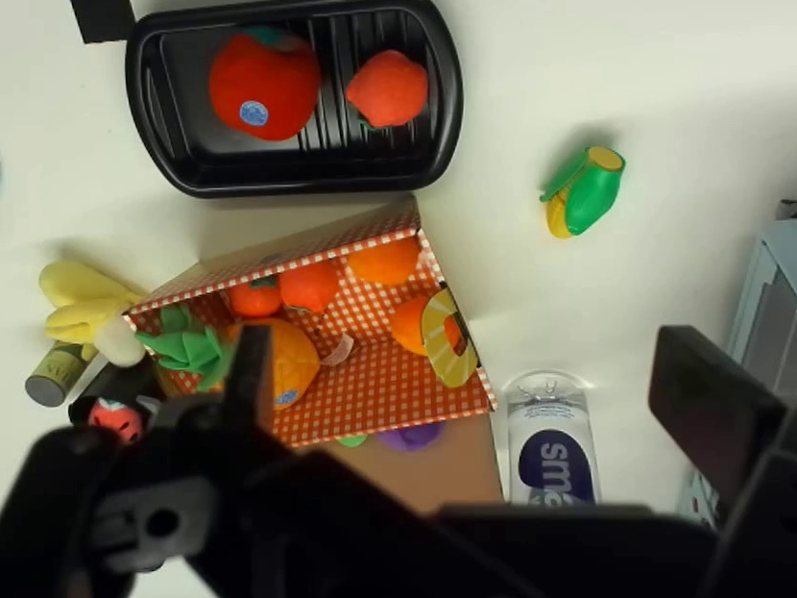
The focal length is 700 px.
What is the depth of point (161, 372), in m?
0.689
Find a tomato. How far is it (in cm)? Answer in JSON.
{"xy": [266, 87], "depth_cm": 47.8}
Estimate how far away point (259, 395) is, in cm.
12.8
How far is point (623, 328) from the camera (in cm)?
61.6
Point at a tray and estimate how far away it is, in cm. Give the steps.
Pixel: (291, 184)
Edge pixels: (133, 118), (463, 82)
Size in the image = sqrt((463 - 133)^2 + (118 - 82)^2) = 332 px
Actual size: about 26.4 cm
Depth = focal length * actual size / size in the image = 700 * 26.4 / 332 = 55.7 cm
